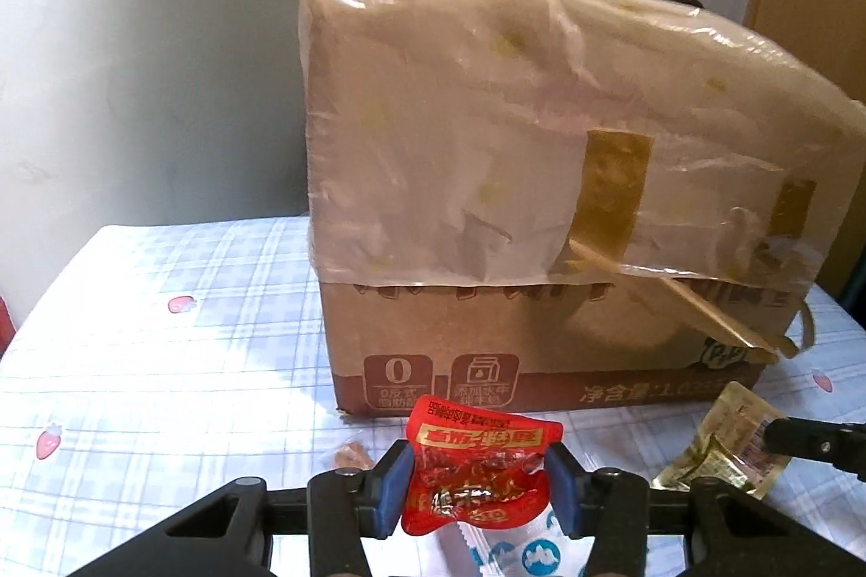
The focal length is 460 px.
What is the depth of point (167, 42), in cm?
69.8
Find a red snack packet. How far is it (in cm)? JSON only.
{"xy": [478, 471], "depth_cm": 13.2}
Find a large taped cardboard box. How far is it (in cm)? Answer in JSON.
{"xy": [518, 150], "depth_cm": 15.7}
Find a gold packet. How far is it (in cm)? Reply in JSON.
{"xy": [725, 449], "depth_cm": 21.2}
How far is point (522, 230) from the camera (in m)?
0.180
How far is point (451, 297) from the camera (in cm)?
20.1
